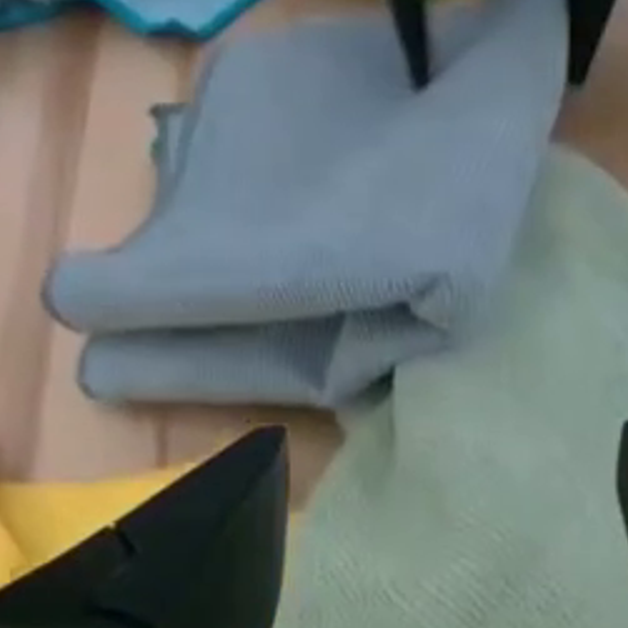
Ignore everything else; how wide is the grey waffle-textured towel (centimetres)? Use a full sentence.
The width of the grey waffle-textured towel is 14.7 cm.

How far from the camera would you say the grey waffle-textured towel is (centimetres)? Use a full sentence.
From where the picture was taken, the grey waffle-textured towel is about 21.4 cm away.

